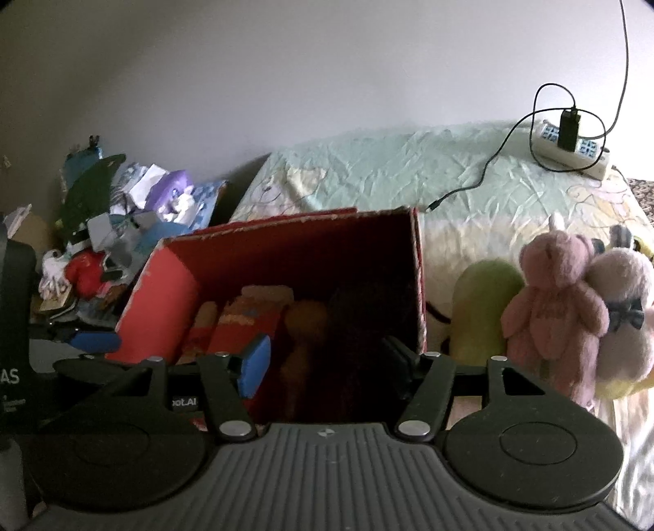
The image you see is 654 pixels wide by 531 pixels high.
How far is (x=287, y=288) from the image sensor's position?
366mm

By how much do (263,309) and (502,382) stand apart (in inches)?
11.60

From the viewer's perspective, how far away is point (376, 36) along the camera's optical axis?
18.30 inches

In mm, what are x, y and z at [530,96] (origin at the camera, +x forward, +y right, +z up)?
(466, 443, 363)

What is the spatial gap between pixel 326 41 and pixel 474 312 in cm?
56.4

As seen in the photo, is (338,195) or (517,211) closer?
(517,211)

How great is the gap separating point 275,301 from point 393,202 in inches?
9.79

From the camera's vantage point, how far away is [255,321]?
1.078 ft

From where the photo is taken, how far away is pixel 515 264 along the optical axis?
330 millimetres

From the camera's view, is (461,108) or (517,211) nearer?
(517,211)

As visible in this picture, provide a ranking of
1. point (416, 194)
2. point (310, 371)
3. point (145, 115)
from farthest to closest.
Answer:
1. point (145, 115)
2. point (416, 194)
3. point (310, 371)

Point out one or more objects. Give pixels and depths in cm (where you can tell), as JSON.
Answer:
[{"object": "pale plush", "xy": [625, 310]}, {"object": "pink teddy bear", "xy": [551, 310], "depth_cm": 18.9}, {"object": "green plush", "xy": [482, 302], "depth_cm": 24.6}, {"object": "wrinkled green sheet", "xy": [388, 179], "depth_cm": 51.1}]

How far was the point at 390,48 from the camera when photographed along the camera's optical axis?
479 mm

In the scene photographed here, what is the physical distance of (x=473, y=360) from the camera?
229 mm

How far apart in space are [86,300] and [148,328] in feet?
1.490

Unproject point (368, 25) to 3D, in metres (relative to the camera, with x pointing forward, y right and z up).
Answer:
(0.449, 0.084, 0.463)

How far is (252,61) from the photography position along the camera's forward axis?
545 millimetres

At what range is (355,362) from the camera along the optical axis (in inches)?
10.54
